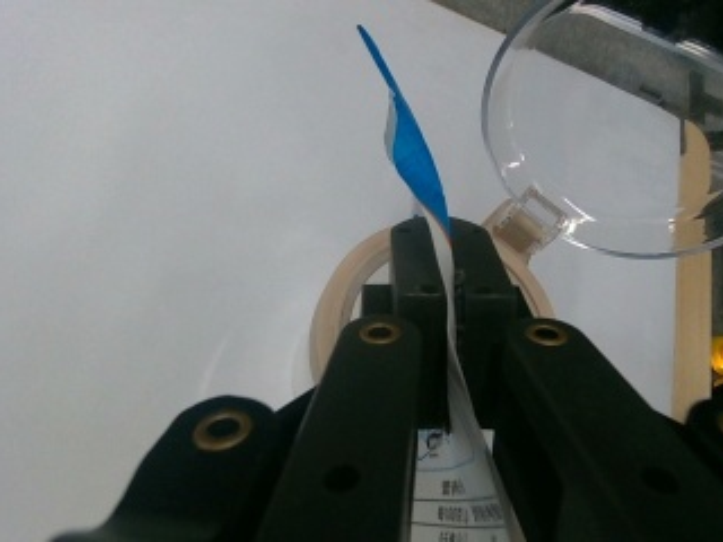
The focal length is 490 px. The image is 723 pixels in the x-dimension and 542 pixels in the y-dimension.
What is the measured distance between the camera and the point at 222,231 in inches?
9.61

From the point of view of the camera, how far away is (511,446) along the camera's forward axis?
74 millimetres

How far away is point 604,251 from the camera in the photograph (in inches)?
5.55

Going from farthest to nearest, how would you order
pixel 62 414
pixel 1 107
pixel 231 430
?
1. pixel 1 107
2. pixel 62 414
3. pixel 231 430

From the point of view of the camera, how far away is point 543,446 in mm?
63

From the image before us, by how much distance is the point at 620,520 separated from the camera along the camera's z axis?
46 mm

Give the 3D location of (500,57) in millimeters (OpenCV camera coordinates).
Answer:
(34, -52, 117)

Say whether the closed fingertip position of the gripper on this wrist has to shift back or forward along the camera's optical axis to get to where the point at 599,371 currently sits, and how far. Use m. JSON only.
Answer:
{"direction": "back", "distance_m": 0.039}

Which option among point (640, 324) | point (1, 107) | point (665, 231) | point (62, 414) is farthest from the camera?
point (640, 324)

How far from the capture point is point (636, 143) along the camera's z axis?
324 mm

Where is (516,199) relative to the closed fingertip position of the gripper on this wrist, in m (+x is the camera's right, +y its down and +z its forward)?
(0.035, -0.018, 0.042)

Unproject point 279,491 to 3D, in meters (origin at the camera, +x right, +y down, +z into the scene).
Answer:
(-0.008, 0.023, 0.051)

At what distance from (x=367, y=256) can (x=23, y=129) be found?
194mm

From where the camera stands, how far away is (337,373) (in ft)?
0.23

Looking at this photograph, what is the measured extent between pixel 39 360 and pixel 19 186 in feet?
0.27

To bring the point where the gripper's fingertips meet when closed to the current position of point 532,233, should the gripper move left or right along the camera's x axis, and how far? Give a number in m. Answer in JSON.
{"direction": "right", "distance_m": 0.043}

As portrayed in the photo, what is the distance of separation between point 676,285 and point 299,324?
0.24 metres

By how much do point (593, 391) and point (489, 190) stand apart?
23.5 cm

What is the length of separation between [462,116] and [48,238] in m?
0.23

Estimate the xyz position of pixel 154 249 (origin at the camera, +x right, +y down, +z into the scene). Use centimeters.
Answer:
(-9.5, -1.0, 23.4)

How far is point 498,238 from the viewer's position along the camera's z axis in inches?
6.51

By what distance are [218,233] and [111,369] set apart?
7.5cm

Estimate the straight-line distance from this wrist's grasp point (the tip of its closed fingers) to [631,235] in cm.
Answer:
7.3

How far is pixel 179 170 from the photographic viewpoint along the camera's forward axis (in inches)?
9.85

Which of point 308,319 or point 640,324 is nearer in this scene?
point 308,319

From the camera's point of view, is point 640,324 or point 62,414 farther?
point 640,324

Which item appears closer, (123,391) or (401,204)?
(123,391)
